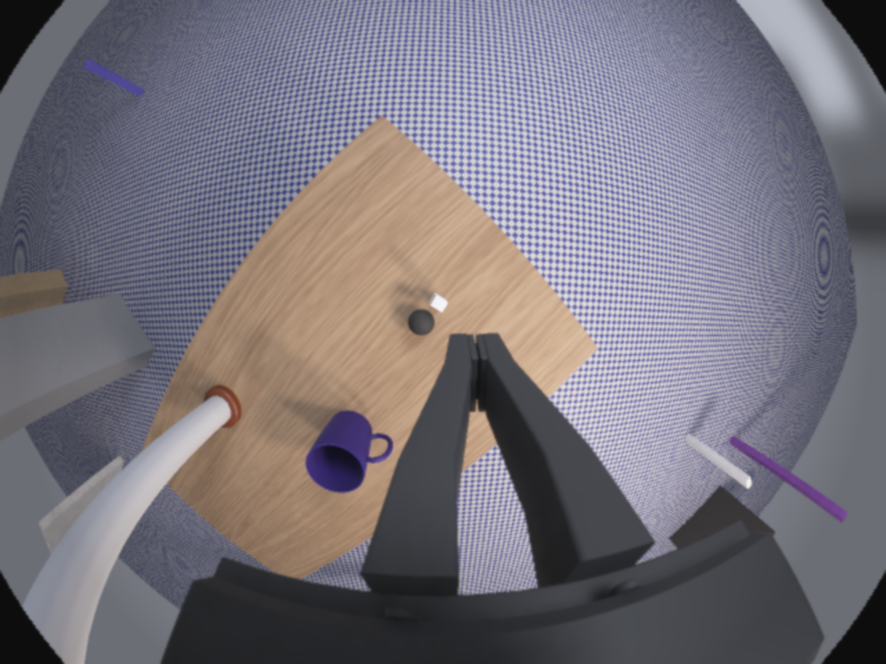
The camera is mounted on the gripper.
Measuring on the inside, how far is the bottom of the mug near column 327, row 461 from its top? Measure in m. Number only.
0.12

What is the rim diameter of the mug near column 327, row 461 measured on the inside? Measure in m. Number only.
0.09

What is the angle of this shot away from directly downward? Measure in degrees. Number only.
12

